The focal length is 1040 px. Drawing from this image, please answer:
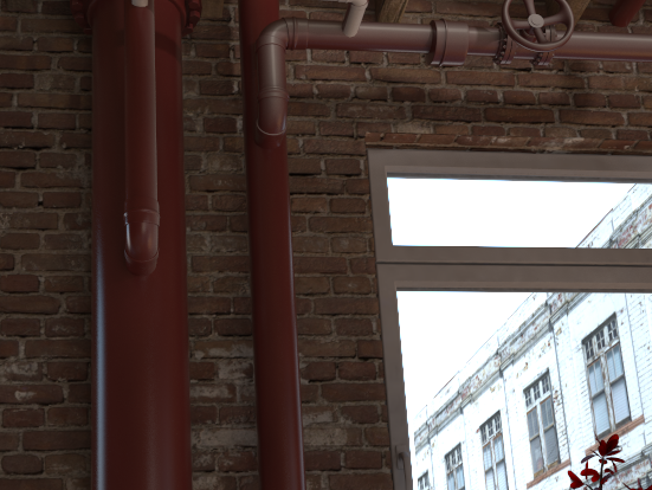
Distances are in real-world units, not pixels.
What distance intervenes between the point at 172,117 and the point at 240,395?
794 mm

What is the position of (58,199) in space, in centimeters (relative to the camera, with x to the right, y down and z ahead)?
(-79, -13, 309)

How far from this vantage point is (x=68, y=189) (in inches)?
122

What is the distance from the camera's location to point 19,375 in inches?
112

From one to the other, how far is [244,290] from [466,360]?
719 mm

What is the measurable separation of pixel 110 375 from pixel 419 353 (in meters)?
1.02

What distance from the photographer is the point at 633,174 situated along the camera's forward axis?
360 centimetres

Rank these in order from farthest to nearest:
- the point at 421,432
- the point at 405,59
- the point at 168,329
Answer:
the point at 405,59 > the point at 421,432 > the point at 168,329

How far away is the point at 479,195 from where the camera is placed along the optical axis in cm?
346

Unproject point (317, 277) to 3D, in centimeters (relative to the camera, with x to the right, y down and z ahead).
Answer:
(-3, 10, 313)

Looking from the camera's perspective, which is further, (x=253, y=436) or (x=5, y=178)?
(x=5, y=178)

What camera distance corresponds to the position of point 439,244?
3.36 meters

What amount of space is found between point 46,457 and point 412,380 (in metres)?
1.10

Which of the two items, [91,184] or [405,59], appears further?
[405,59]

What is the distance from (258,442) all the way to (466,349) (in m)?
0.84

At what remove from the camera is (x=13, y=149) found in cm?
313

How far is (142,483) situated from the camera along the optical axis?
2.46 meters

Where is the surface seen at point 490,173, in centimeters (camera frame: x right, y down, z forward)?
(53, -22, 350)

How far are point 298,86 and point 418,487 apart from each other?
1.31 m

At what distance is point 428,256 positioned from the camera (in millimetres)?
3312

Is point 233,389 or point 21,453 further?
point 233,389

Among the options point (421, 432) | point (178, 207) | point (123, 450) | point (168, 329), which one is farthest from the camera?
point (421, 432)

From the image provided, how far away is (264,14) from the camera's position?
10.5 ft
